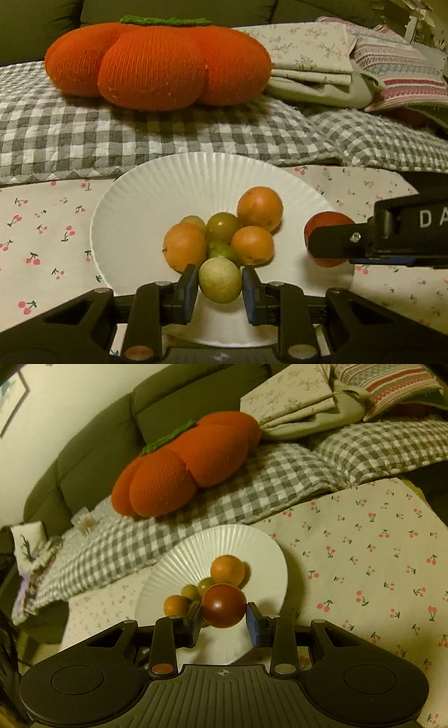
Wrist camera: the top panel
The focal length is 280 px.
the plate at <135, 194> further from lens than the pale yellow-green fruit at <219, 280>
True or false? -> True
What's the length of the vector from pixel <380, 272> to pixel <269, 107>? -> About 12.3 inches
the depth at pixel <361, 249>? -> About 4.8 inches
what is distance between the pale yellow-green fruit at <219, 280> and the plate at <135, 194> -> About 5.1 inches
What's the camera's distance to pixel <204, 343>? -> About 5.1 inches
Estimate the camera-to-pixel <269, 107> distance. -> About 17.8 inches
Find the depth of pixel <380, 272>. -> About 9.5 inches
